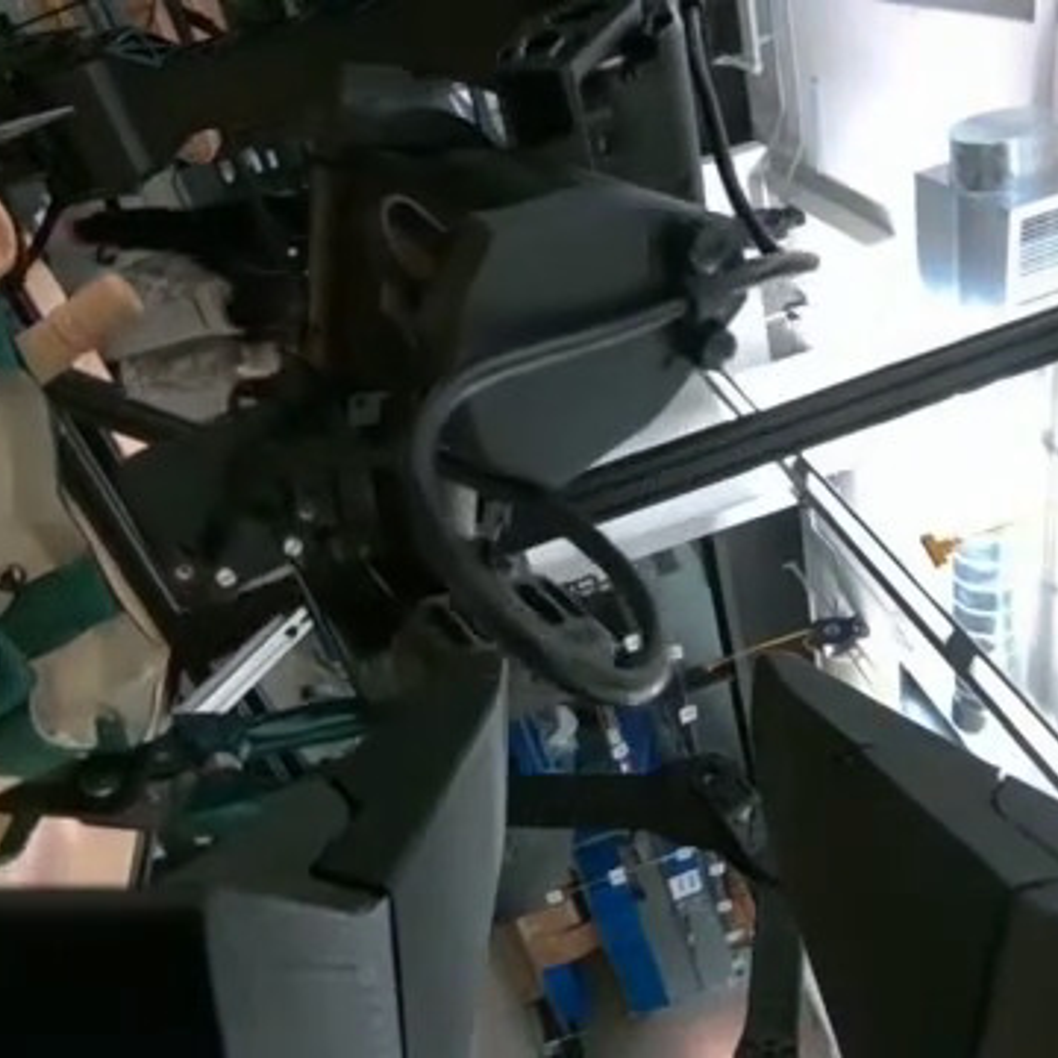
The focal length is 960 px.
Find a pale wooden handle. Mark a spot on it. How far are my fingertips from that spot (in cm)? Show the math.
Where the fingertips would meet: at (638, 704), depth ≈ 11.0 cm
Pale wooden handle: at (104, 307), depth ≈ 31.4 cm
Forward = object depth − fingertip depth = 31.4 − 11.0 = 20.4 cm
Right of the fingertips ≈ -15.8 cm
Down from the fingertips ≈ -9.6 cm
Distance = √(forward² + right² + down²) = √(20.4² + (-15.8)² + (-9.6)²) = 27.5 cm
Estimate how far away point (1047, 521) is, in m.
3.33
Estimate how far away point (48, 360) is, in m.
0.32
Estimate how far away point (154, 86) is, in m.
0.56
